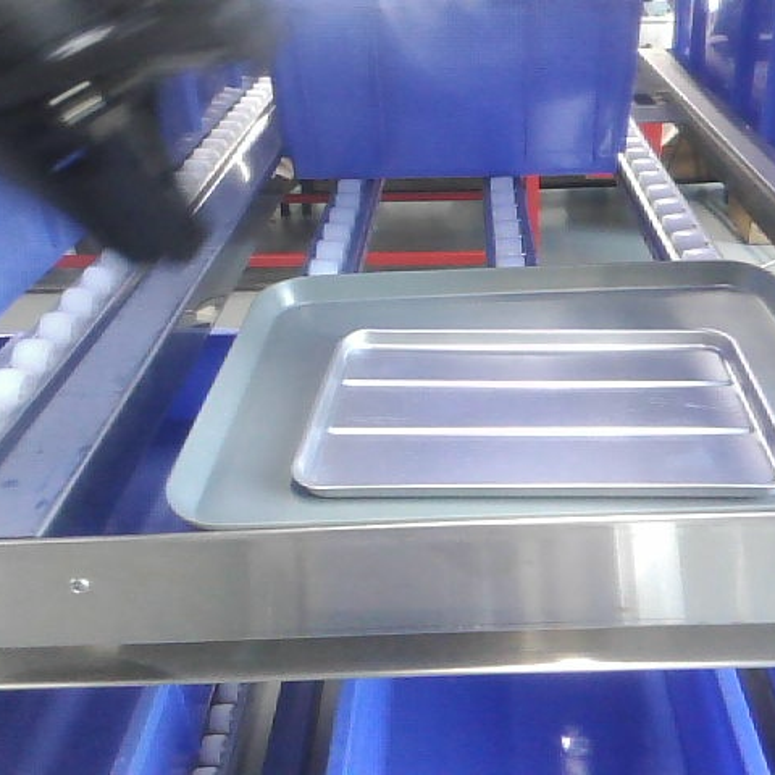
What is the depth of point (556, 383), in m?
0.45
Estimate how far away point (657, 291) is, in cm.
54.8
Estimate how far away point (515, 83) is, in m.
0.73
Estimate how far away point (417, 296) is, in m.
0.55
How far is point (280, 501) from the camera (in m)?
0.38
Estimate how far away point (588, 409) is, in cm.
43.2
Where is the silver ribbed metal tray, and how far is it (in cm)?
(393, 412), 43.3 cm
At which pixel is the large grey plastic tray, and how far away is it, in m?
(343, 391), 0.451 m
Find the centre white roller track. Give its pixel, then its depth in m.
(506, 212), 0.736 m
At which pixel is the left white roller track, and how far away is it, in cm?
(97, 283), 61.3 cm
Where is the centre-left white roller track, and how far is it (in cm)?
(341, 241), 67.8 cm
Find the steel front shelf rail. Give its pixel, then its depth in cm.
(677, 591), 35.3 cm
